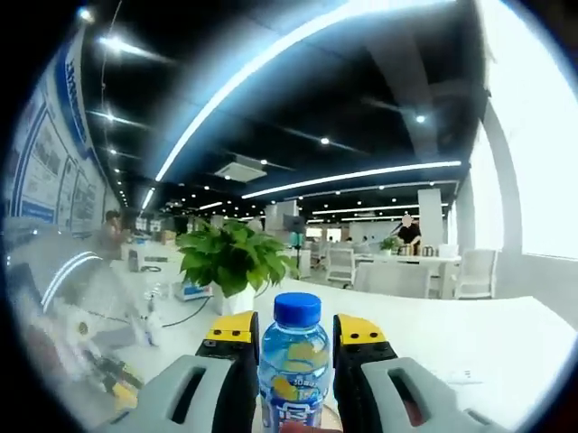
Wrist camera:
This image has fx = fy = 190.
the surface at (219, 94) distance from lens - 1709 mm
estimated depth of the plant at (235, 257) - 504 mm
distant one of the bottle at (293, 365), the surface at (408, 288) - the surface at (408, 288)
farther object (the surface at (187, 207) | the surface at (356, 283)) - the surface at (187, 207)
measured distance the plant at (235, 257) to the surface at (220, 348) - 460 mm
Distance (the surface at (408, 288), the bottle at (293, 365)) - 972 mm
the surface at (356, 283) to the surface at (303, 68) straight line - 2239 mm
camera depth of the surface at (220, 348) - 67 mm
